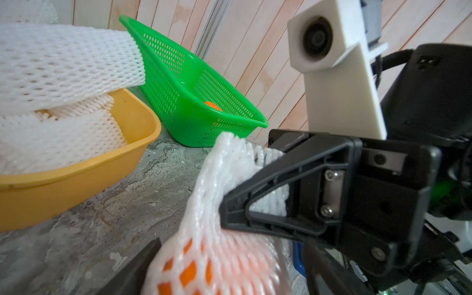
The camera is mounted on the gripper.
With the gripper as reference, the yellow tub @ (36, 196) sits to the left.
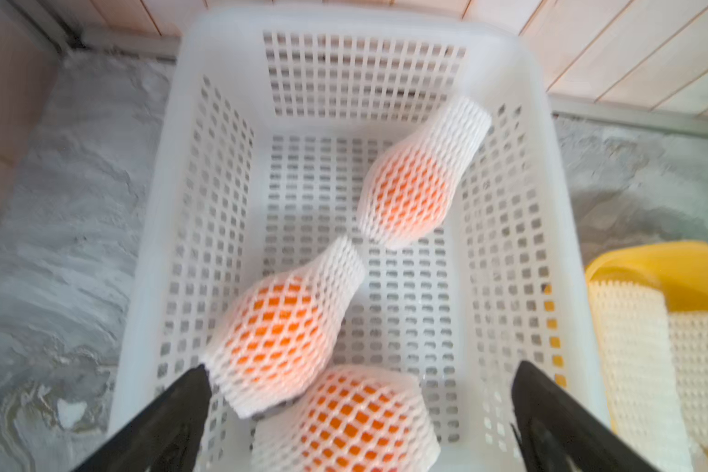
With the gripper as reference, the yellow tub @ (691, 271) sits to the right.
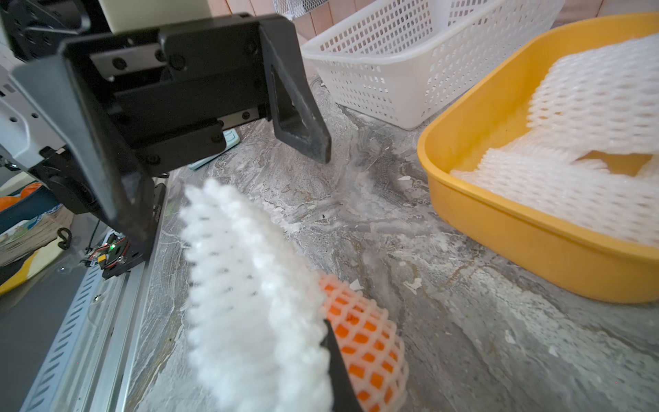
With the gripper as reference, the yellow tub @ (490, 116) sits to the right.
